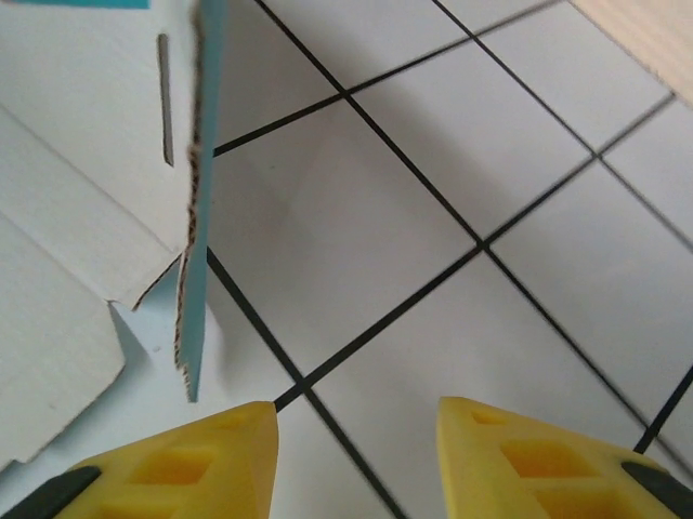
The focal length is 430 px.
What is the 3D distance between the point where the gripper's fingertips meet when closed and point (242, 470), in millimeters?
31

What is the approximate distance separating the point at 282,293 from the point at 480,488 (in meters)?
0.110

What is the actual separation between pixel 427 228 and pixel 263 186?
0.073 m

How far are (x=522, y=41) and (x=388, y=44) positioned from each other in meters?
0.091

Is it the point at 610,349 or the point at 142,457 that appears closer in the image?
the point at 142,457

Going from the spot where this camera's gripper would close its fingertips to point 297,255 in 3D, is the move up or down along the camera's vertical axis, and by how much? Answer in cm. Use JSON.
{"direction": "up", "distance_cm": 3.8}

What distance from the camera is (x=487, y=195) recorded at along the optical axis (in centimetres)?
20.3

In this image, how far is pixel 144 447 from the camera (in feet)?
0.230

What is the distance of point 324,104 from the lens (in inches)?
8.08

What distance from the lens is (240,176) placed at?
0.178 m

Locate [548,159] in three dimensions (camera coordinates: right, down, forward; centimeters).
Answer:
(10.6, -5.5, 22.2)

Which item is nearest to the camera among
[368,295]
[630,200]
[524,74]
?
[368,295]

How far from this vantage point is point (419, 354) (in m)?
0.163

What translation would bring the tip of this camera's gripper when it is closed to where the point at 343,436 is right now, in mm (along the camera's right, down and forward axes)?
(-3, 24, 52)

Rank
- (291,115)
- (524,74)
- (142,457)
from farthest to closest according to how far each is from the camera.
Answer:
(524,74), (291,115), (142,457)

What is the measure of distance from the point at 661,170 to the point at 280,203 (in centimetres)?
21.4

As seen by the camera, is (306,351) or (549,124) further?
(549,124)

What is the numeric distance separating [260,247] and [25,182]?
9.0cm

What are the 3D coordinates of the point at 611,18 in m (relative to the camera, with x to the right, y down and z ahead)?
(0.174, -0.161, 0.277)

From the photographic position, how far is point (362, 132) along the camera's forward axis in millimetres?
203

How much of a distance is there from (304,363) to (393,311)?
0.040 meters

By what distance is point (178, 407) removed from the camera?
13.8 cm

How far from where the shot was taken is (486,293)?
0.180 m

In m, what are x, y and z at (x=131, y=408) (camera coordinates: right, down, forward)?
(-0.068, 0.046, 0.135)

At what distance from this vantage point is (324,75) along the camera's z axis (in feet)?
0.699

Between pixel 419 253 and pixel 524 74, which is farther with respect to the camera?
pixel 524 74

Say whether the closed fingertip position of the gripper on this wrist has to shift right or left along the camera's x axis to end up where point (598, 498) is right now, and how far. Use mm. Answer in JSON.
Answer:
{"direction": "right", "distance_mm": 32}
